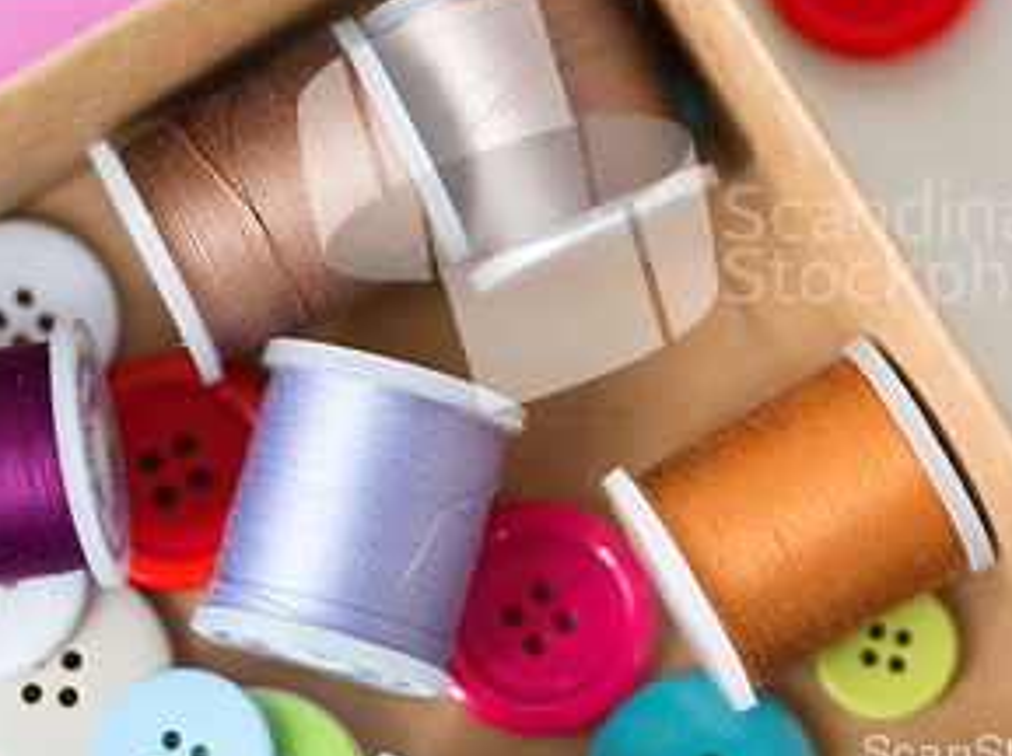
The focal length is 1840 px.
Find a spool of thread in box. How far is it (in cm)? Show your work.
Pixel: (803, 523)
Endpoints: (663, 596), (943, 446)
Apparent size = sqrt((943 - 663)^2 + (596 - 446)^2) = 318 px
True size: about 3.1 cm
Distance from the camera = focal length * true size / apparent size = 1840 * 3.1 / 318 = 17.9 cm
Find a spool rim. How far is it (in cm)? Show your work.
Pixel: (320, 652)
Endpoints: (190, 617), (449, 687)
Apparent size = sqrt((449 - 190)^2 + (687 - 617)^2) = 268 px
True size: about 2.6 cm
Distance from the camera = focal length * true size / apparent size = 1840 * 2.6 / 268 = 17.9 cm
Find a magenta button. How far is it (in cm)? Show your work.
Pixel: (551, 621)
Endpoints: (527, 733), (576, 509)
Apparent size = sqrt((576 - 527)^2 + (733 - 509)^2) = 229 px
True size: about 2.4 cm
Distance from the camera = focal length * true size / apparent size = 1840 * 2.4 / 229 = 19.3 cm
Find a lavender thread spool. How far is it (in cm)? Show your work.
Pixel: (358, 516)
Endpoints: (316, 670), (404, 365)
Apparent size = sqrt((404 - 316)^2 + (670 - 365)^2) = 317 px
True size: about 3.0 cm
Distance from the camera = focal length * true size / apparent size = 1840 * 3.0 / 317 = 17.4 cm
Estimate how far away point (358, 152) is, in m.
0.178
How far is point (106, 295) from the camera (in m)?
0.194
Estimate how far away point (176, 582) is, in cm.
19.1
